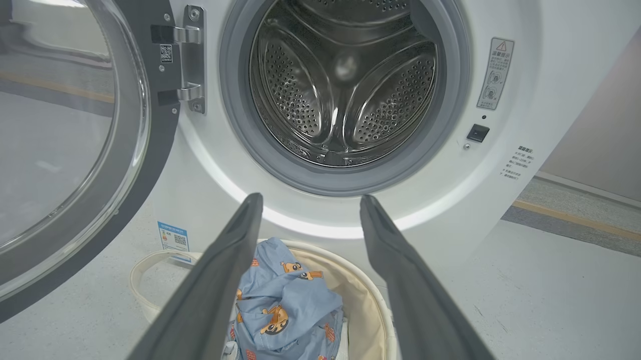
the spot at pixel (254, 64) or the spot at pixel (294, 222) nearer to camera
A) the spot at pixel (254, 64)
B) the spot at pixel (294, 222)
A
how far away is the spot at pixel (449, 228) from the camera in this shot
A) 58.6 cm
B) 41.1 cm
B
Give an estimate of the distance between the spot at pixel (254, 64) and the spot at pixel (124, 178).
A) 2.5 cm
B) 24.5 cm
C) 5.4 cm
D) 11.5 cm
B
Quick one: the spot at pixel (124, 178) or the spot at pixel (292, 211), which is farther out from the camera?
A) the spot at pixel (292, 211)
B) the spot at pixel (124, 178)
A
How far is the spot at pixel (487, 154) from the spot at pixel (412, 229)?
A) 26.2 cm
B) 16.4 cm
B
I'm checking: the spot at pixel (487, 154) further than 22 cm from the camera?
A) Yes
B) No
A
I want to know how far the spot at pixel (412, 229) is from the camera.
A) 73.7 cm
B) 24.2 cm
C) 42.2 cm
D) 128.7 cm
C
